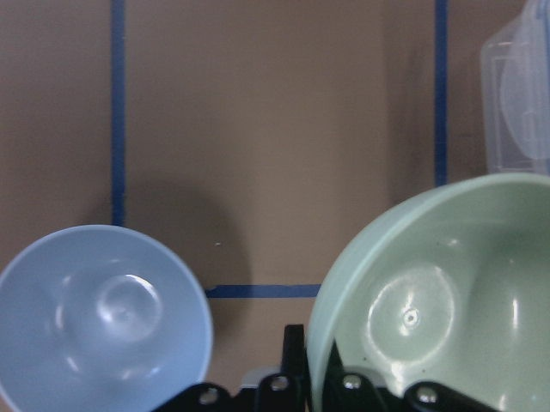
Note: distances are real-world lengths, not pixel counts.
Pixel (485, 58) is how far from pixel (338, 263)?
25.5 cm
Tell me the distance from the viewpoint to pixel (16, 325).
25.5 cm
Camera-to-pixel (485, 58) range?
31.0 cm
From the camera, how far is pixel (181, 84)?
29.7 cm
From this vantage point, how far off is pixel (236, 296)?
30.4 cm
